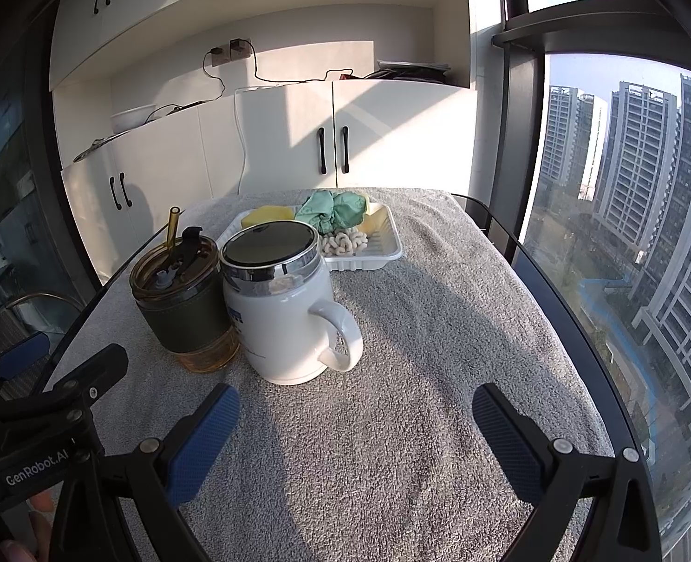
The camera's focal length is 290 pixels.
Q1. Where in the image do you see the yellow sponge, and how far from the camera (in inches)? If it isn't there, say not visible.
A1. <266, 215>, 16.6 inches

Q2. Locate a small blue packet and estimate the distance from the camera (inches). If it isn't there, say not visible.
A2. not visible

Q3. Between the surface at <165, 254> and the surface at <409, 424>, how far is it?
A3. 10.3 inches

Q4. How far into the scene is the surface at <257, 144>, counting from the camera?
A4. 27.5 inches

